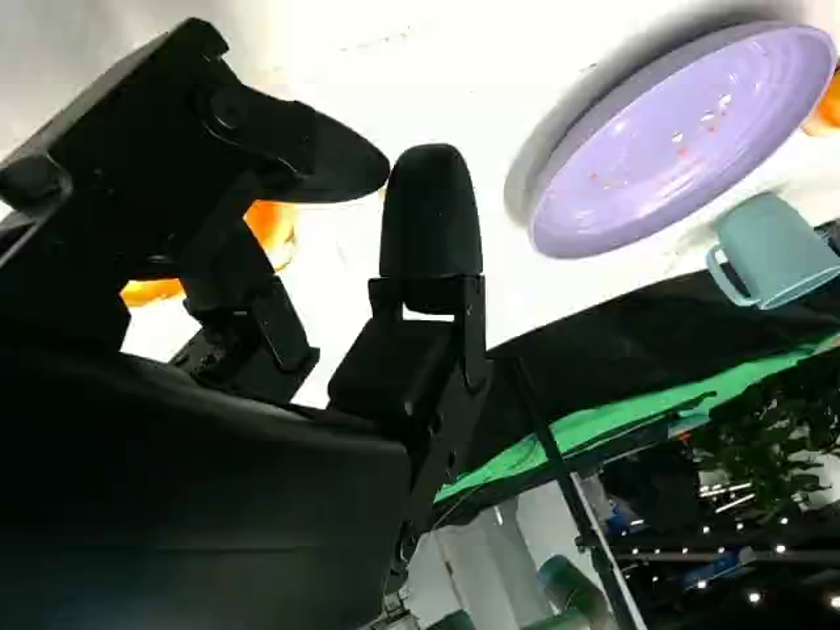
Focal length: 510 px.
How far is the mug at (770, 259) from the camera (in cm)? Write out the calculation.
Actual size ~ 10.6 cm
Opposite edges: (738, 205), (794, 299)
Apparent size = sqrt((794 - 738)**2 + (299 - 205)**2) = 109 px
Depth = focal length * actual size / apparent size = 510 * 10.6 / 109 = 49.6 cm
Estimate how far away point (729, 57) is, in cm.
29.0
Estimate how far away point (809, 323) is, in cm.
76.4
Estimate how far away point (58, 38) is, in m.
0.17
